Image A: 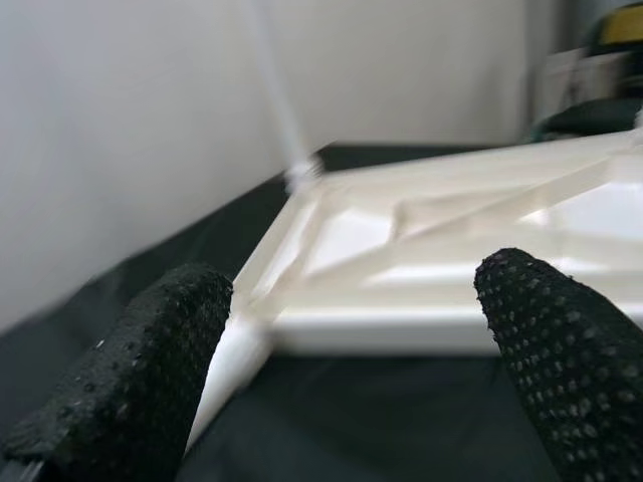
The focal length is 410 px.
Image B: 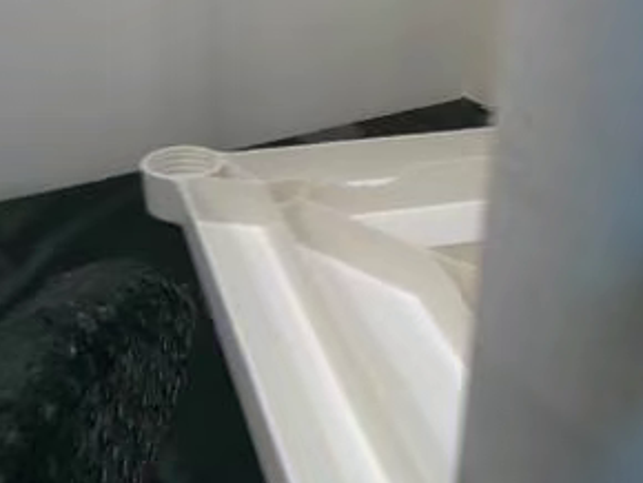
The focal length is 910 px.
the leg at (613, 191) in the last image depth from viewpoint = 9.5 cm
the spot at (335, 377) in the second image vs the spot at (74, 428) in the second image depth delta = 37.9 cm
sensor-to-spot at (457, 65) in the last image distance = 85.0 cm
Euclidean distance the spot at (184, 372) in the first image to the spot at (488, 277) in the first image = 7.1 cm
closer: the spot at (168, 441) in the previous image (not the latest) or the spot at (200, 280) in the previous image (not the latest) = The spot at (168, 441) in the previous image (not the latest)
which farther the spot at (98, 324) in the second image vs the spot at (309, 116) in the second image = The spot at (309, 116) in the second image
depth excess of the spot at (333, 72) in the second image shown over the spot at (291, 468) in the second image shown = 40.1 cm
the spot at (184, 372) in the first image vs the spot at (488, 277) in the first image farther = The spot at (488, 277) in the first image
